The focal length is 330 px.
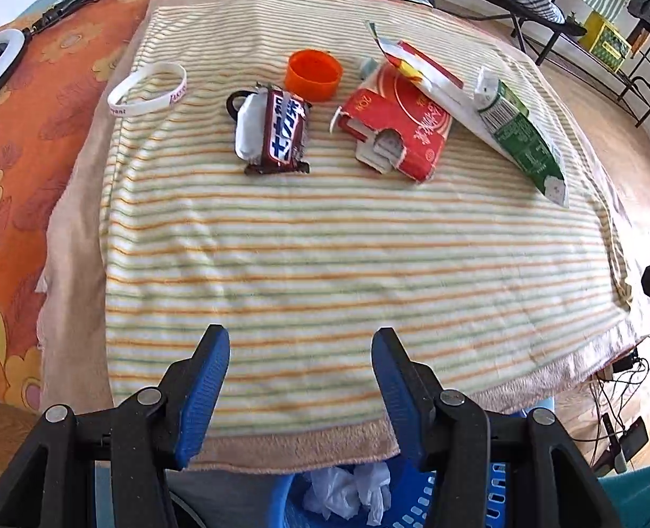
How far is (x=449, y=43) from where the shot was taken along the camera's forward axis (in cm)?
35.8

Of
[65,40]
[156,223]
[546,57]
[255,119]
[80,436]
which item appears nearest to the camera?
[80,436]

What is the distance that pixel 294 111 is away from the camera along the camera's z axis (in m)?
0.213

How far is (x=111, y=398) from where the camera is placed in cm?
13.6

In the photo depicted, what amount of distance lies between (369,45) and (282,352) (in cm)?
33.0

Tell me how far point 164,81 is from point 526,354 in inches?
14.60

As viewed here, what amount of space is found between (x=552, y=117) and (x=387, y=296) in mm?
425

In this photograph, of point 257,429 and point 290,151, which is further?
point 290,151

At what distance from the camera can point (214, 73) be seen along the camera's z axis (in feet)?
0.793

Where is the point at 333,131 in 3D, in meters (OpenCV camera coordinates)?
(0.008, -0.102, 0.240)

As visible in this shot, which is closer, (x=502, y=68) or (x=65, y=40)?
(x=65, y=40)

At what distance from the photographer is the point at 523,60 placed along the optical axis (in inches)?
17.14

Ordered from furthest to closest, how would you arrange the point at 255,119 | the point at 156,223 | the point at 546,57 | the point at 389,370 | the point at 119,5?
the point at 546,57, the point at 119,5, the point at 255,119, the point at 156,223, the point at 389,370

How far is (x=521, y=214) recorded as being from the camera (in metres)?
0.254

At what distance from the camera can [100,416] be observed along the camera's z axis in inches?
2.63

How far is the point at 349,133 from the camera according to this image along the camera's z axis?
0.243 metres

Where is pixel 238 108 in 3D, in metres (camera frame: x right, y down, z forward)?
(-0.064, -0.118, 0.222)

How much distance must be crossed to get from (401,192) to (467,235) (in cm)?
5.9

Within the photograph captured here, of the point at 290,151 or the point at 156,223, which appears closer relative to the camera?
the point at 156,223

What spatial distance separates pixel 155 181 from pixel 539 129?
0.333 meters

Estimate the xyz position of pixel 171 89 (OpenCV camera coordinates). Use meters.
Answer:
(-0.128, -0.149, 0.228)

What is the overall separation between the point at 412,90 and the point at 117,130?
243 mm

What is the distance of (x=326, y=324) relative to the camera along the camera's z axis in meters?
0.185
